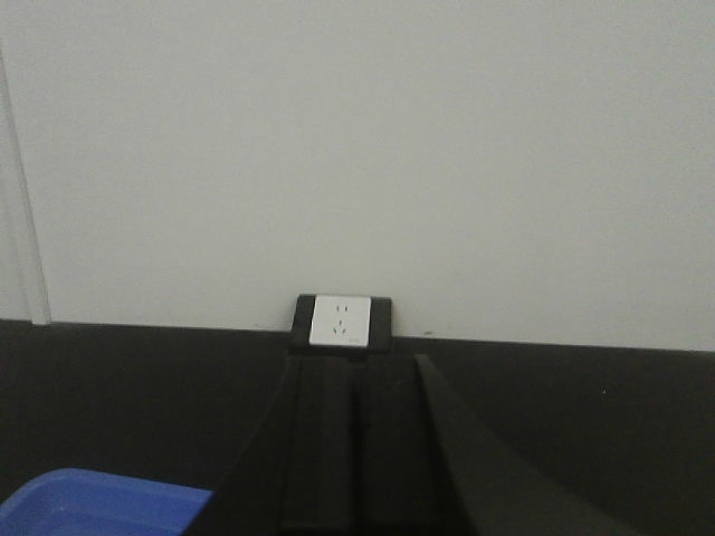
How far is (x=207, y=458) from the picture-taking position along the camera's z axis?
0.60 metres

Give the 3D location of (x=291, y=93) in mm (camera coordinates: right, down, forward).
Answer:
(-94, -221, 774)

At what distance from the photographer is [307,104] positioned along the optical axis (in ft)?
2.55

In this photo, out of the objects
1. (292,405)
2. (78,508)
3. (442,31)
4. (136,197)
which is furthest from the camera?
(136,197)

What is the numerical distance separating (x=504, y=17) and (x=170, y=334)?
676mm

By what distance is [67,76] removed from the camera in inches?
31.29

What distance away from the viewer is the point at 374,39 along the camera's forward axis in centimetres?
74.2

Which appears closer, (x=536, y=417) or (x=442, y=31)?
(x=536, y=417)

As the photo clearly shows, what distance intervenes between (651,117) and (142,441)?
2.484 ft

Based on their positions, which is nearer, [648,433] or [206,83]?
[648,433]

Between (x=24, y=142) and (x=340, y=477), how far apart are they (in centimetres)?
92.5

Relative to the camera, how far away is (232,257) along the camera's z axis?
86.3cm

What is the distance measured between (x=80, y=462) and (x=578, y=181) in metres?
0.71

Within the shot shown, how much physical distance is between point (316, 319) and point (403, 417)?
0.74 metres

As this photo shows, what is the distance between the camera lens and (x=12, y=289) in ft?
3.00

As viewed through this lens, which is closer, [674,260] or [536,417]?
[536,417]

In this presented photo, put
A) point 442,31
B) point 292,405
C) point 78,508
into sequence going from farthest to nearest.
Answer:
1. point 442,31
2. point 78,508
3. point 292,405

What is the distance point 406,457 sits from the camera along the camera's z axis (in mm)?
85

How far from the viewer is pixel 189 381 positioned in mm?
748

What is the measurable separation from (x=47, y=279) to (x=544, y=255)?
2.586 ft

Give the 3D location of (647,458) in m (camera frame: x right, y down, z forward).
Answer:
(0.317, 0.229, 0.609)

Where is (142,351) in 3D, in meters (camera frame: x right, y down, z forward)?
(-0.323, 0.152, 0.829)

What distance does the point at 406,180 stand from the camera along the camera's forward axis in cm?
79.9
